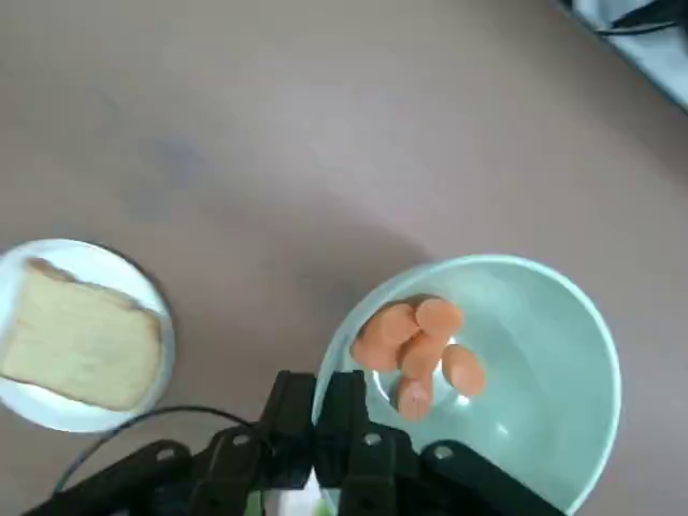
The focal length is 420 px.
Range to the surface at (659, 81)?
A. 666 millimetres
B. 343 millimetres
C. 176 millimetres
Answer:
B
Any idea how far the surface at (177, 109) is from the surface at (519, 212)?
A. 49 millimetres
B. 92 millimetres
C. 172 millimetres
D. 321 millimetres
Answer:
D
For this image, is the surface at (519, 212) less than 200 millimetres away from the camera?
A. Yes
B. No
Answer:
B
How far does the camera sit from the surface at (215, 424)?
A. 188 millimetres
B. 410 millimetres
Answer:
B
Which one is less deep in the scene, the surface at (603, 160) or the surface at (54, 484)?
A. the surface at (54, 484)
B. the surface at (603, 160)
Answer:
B
